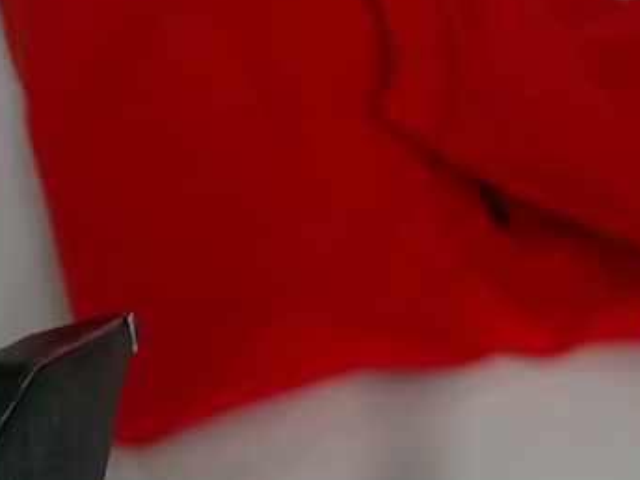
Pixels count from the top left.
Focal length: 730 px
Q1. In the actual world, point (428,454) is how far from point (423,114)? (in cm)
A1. Just about 9.9 cm.

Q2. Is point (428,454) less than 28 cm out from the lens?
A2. yes

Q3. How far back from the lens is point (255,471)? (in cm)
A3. Roughly 14.9 cm.

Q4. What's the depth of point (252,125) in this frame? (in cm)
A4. Its depth is about 19.8 cm.

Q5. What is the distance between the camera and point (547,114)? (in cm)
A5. Looks like 21.8 cm.

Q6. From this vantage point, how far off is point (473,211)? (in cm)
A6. 19.6 cm from the camera.

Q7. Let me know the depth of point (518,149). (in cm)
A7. The depth is 20.7 cm.

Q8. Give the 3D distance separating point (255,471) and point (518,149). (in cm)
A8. Straight line: 11.7 cm.

